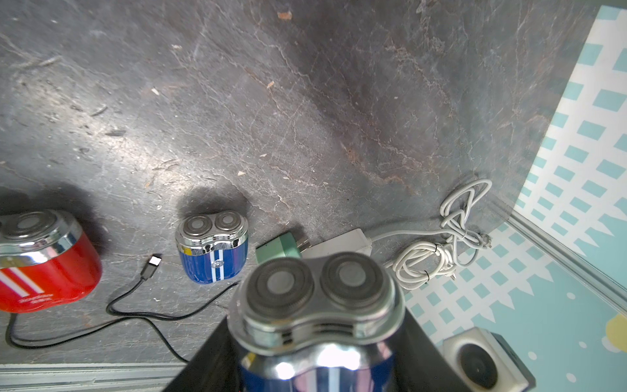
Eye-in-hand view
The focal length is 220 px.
Query: quick q: pixel [441, 65] farther from cam than pixel [379, 203]?
Result: No.
Query: Which is at a greater distance from the camera, pixel [136, 105] or pixel [446, 255]?
Result: Pixel [446, 255].
Query: What's the distance from my viewpoint to pixel [221, 177], in centimetres? Round it.
Result: 18 cm.
Query: From where this photo was taken, how far away is pixel [121, 201], in centimetres? Round it.
Result: 16 cm.
Query: how far between pixel [441, 65] and pixel [267, 67]
Give it in centimetres. Round it.
Result: 17 cm.
Query: What depth would a depth sensor at the camera report for pixel [267, 67], in centimetres? Round it.
Result: 15 cm.
